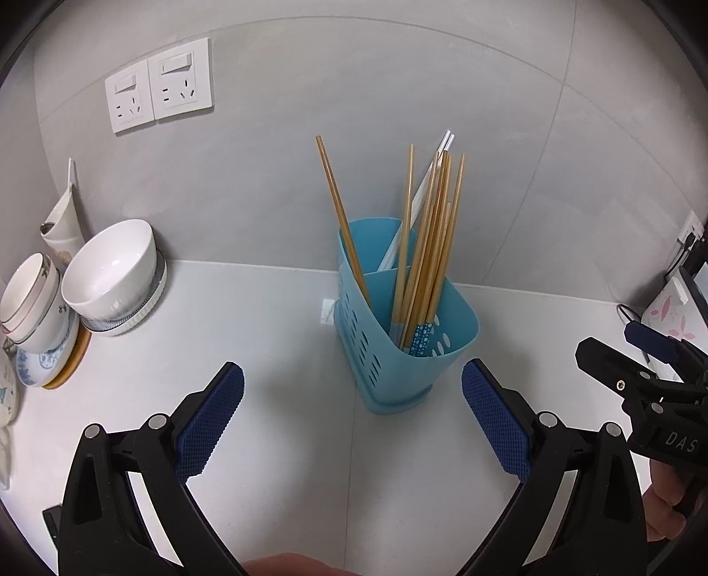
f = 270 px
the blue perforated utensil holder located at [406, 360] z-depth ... 17.8 centimeters
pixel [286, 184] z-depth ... 29.9 centimeters
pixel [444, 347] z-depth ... 23.5 centimeters
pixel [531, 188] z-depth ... 27.3 centimeters
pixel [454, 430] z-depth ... 26.0 centimeters
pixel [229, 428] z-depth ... 24.3 centimeters
